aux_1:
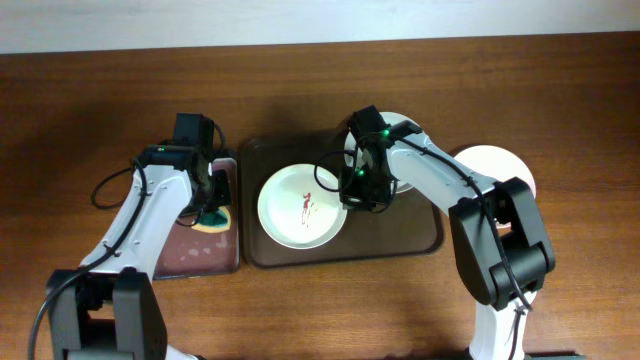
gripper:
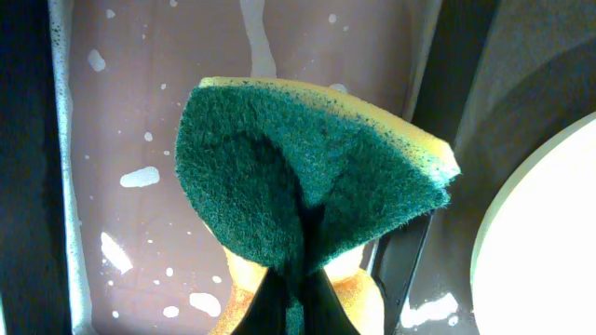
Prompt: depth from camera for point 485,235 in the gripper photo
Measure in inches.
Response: 6.1

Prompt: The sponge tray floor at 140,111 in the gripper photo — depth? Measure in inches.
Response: 6.0

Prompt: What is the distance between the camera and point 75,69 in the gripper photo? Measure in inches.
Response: 5.9

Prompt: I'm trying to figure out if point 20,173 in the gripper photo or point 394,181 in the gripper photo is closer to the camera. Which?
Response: point 394,181 in the gripper photo

